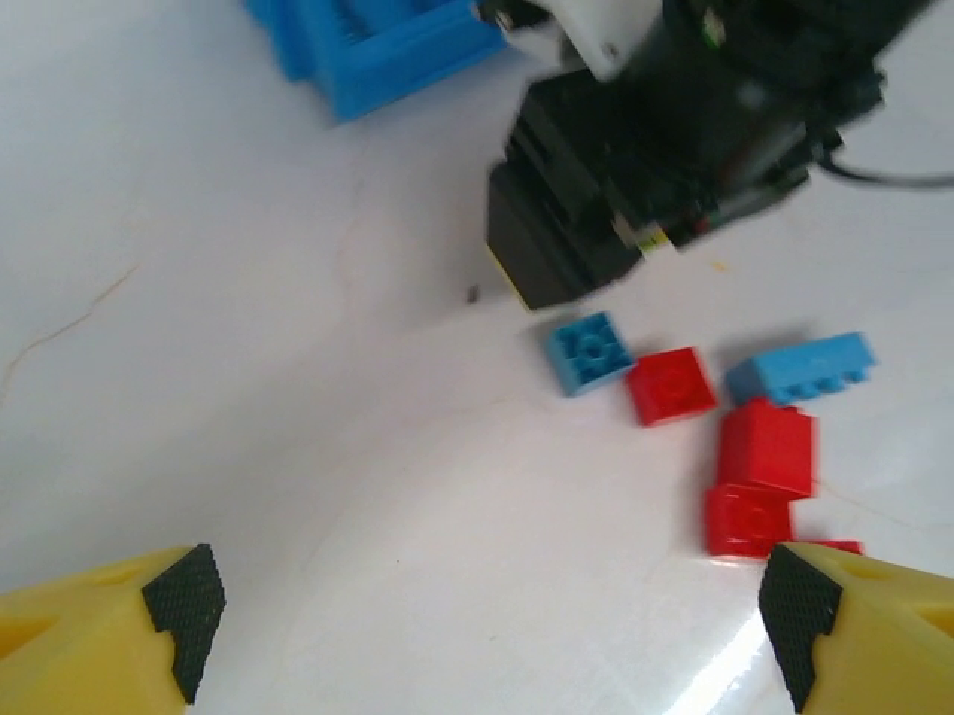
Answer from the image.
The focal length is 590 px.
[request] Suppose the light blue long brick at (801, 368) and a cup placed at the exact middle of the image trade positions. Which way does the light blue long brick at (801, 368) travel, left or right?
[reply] left
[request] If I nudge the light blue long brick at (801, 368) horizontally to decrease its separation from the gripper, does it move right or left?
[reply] left
